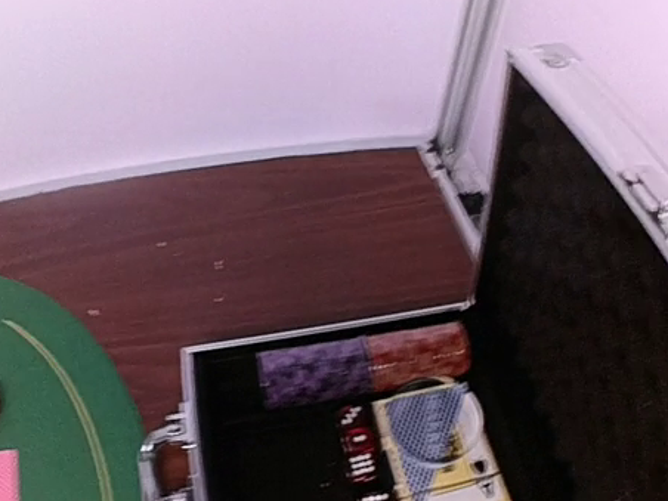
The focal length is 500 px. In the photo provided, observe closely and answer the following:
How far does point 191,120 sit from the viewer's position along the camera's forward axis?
1.598 feet

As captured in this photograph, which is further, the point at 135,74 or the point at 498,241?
the point at 135,74

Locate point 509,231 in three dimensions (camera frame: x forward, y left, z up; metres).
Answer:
(0.282, -0.102, 0.012)

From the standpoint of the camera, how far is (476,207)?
47.1 cm

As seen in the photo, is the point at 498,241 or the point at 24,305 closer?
the point at 498,241

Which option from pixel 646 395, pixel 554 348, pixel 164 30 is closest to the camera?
pixel 646 395

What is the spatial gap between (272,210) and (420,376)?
0.22 metres

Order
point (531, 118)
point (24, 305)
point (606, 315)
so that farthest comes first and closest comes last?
point (24, 305) > point (531, 118) > point (606, 315)

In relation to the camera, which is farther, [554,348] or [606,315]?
[554,348]

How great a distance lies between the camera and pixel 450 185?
493 millimetres

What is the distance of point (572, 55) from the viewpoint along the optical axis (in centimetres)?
19.8

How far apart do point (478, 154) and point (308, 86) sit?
18.7cm

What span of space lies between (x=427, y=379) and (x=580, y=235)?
0.15 m

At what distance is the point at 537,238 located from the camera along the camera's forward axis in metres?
0.25

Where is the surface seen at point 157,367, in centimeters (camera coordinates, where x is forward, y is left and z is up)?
(34.9, 13.2, -8.4)

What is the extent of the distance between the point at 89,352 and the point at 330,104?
33.4cm

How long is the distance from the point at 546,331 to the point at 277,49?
1.146ft

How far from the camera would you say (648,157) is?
148 millimetres

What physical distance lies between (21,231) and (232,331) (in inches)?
9.98

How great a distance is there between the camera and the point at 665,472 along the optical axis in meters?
0.15

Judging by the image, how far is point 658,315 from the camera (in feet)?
0.50

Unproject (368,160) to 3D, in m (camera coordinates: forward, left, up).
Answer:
(0.512, -0.035, 0.093)

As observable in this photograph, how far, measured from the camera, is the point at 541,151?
0.717 ft
